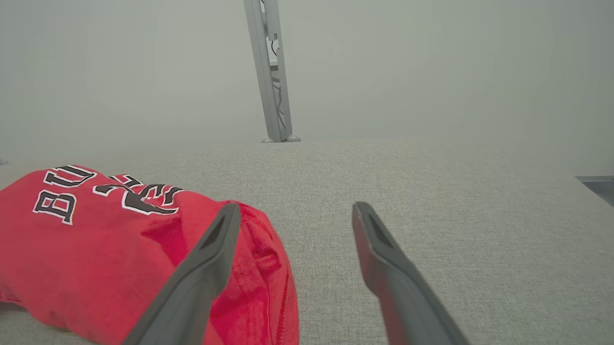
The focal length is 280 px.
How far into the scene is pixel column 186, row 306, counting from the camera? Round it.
6 cm

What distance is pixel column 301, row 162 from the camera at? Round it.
39 cm

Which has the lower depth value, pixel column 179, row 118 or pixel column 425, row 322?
Pixel column 425, row 322

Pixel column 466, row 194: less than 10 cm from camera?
No

